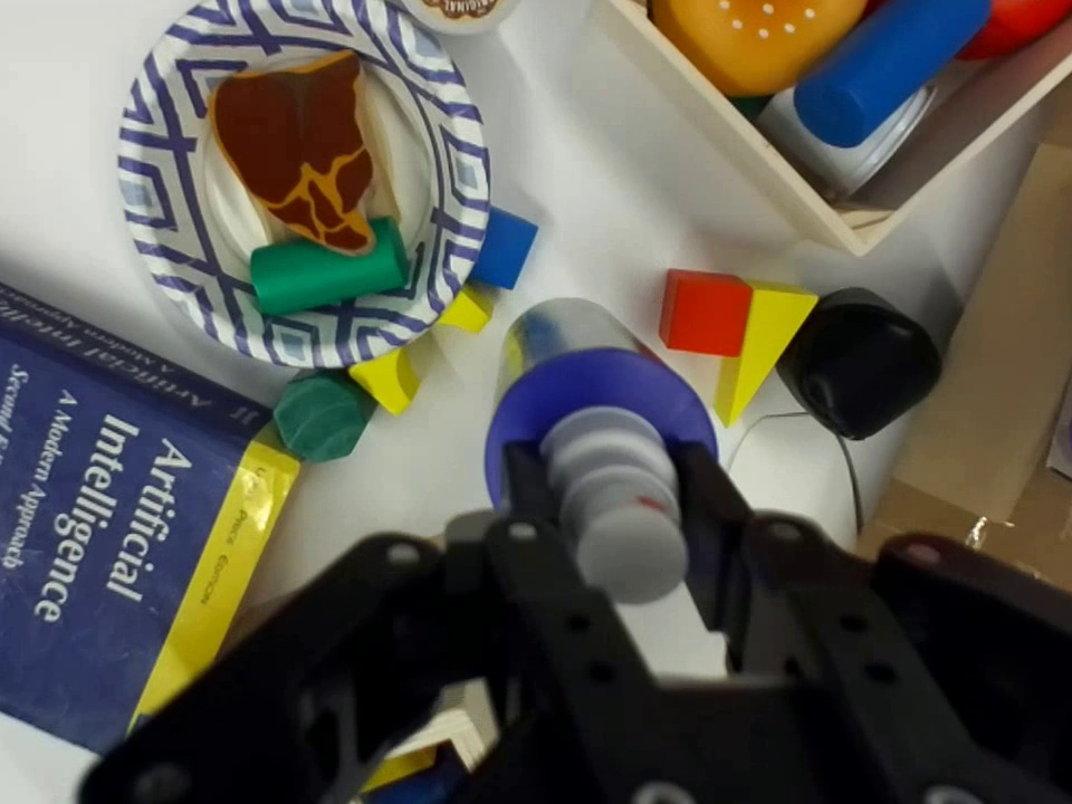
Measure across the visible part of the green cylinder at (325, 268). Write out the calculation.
Physical span: about 6.3 cm
Opposite edges: (253, 285), (405, 250)
Apparent span = sqrt((405 - 253)^2 + (285 - 250)^2) = 156 px
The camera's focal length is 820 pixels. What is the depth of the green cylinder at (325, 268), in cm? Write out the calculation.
Distance from the camera = focal length * physical span / apparent span = 820 * 6.3 / 156 = 33.1 cm
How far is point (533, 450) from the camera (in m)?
0.162
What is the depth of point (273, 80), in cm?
32.0
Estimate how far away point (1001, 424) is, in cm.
33.7
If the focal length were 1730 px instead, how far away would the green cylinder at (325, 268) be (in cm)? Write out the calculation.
Distance from the camera = focal length * physical span / apparent span = 1730 * 6.3 / 156 = 69.9 cm
